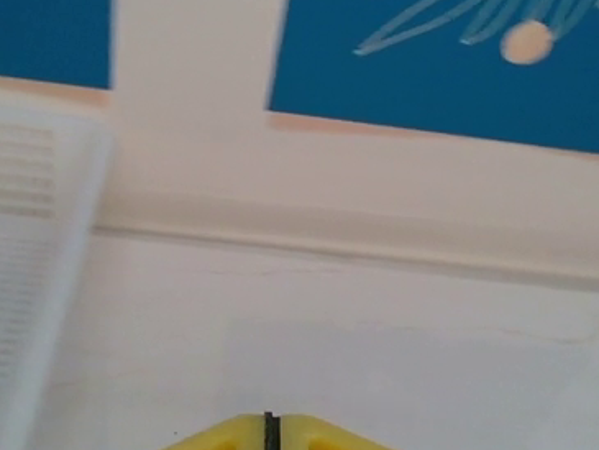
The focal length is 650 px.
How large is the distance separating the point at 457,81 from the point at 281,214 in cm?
19.1

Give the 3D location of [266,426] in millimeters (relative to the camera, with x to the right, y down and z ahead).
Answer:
(-4, 27, 86)

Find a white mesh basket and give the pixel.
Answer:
(73, 168)

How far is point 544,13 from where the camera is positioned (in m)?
0.48

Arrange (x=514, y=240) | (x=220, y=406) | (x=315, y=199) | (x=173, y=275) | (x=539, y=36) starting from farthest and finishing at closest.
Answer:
1. (x=514, y=240)
2. (x=315, y=199)
3. (x=173, y=275)
4. (x=539, y=36)
5. (x=220, y=406)

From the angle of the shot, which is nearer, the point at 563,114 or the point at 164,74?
the point at 164,74

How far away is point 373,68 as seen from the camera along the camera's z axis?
502mm

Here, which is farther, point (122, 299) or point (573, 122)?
point (573, 122)

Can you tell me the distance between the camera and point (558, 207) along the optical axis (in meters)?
0.60

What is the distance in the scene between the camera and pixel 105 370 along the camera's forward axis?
45.3cm

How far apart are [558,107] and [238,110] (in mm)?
262

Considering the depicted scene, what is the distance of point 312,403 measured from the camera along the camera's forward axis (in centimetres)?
46.7

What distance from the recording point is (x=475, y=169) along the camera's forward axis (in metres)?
0.57

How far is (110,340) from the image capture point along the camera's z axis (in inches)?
18.58

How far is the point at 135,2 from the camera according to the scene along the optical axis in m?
0.46

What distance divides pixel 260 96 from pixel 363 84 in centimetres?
8.2

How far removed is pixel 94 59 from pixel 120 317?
198 millimetres

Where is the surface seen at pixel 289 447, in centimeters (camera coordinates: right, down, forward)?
(-0.1, 2.7, 8.0)
